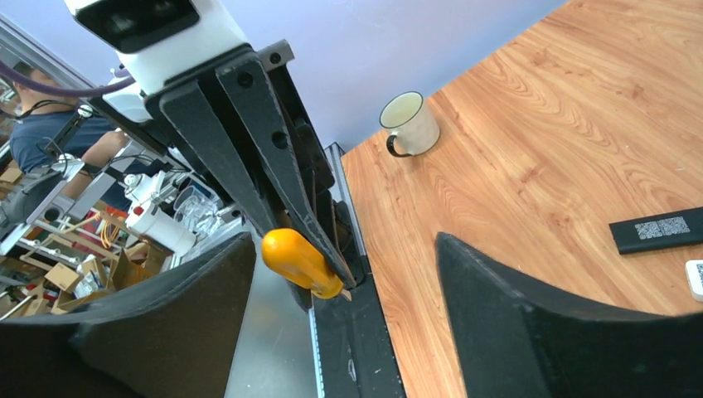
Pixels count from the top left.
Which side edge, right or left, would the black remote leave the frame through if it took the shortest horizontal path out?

right

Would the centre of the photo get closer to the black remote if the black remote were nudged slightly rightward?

no

